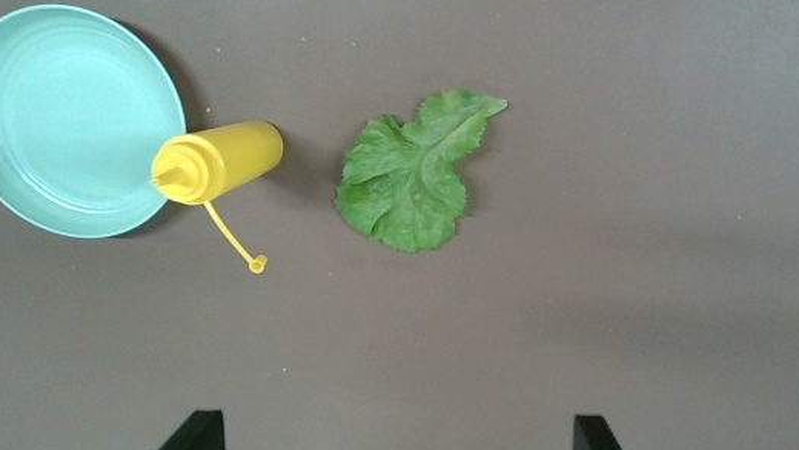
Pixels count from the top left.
* **the leaf left-right offset from the gripper axis (mm):** 23 left
* **the leaf ahead of fingertips along the approach axis (mm):** 364
